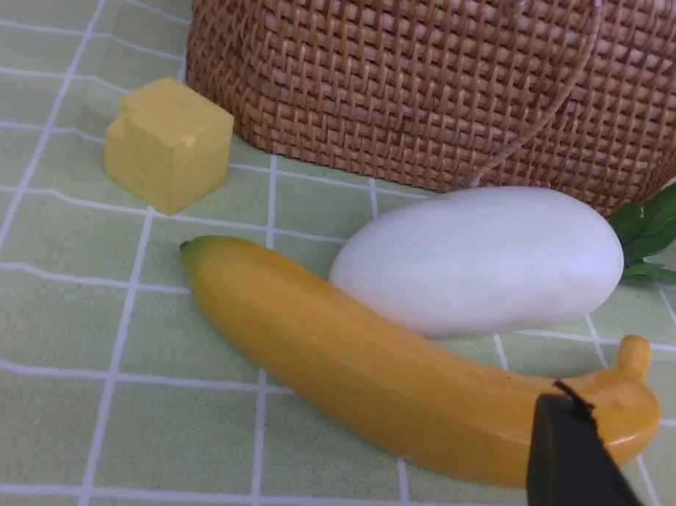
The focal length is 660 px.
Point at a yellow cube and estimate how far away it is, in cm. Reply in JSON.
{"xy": [168, 137], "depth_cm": 26.0}
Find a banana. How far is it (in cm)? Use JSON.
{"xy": [439, 407], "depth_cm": 20.9}
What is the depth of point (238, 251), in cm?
24.4
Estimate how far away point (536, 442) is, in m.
0.11
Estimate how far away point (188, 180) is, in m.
0.28
